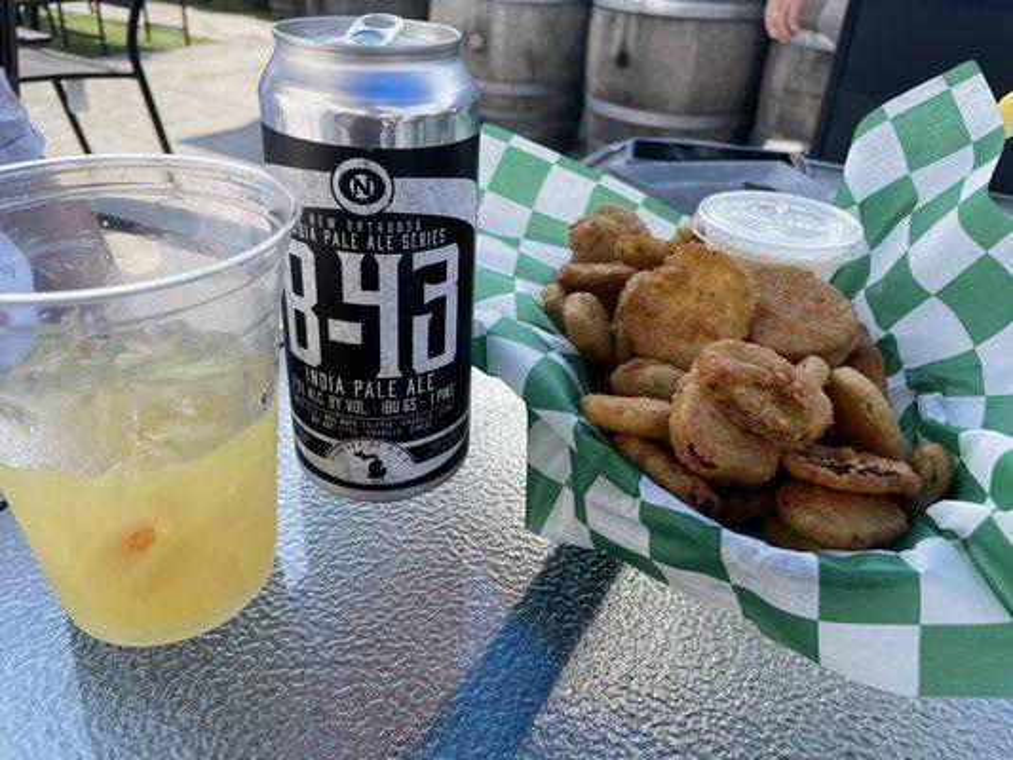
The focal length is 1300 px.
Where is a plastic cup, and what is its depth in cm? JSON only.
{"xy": [780, 230], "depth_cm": 54.4}
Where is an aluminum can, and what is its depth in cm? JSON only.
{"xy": [377, 246], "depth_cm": 38.5}
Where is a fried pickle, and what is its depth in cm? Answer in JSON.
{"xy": [687, 304], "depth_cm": 44.0}
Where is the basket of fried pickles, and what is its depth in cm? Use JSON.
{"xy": [740, 388], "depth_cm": 39.3}
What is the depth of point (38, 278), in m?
0.411
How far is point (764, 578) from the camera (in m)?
0.365
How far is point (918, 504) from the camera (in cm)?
40.6
